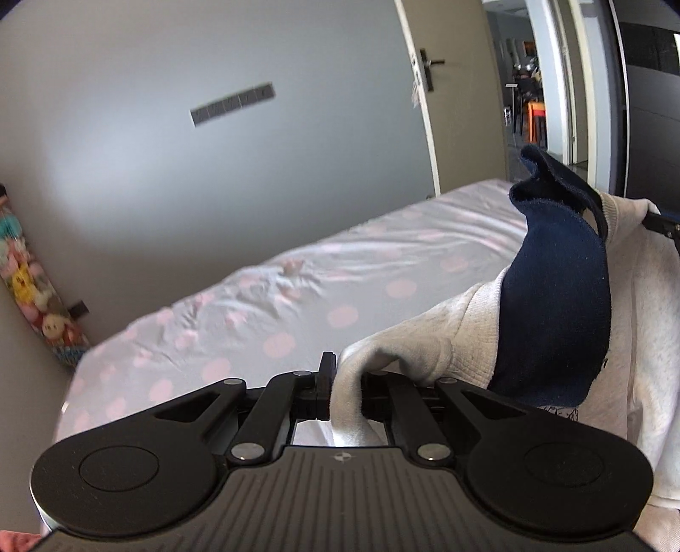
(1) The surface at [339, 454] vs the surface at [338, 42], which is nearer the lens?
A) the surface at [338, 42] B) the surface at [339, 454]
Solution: B) the surface at [339, 454]
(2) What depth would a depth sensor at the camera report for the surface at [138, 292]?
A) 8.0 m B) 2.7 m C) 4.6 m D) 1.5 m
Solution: D) 1.5 m
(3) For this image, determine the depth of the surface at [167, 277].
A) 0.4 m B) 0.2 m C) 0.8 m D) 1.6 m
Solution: D) 1.6 m
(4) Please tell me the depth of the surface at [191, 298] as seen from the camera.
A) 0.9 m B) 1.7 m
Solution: A) 0.9 m
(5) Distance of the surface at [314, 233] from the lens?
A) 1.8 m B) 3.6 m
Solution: A) 1.8 m
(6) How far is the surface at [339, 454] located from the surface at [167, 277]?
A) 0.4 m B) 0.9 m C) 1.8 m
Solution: C) 1.8 m
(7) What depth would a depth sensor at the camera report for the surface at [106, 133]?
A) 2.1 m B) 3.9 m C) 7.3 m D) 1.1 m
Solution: D) 1.1 m
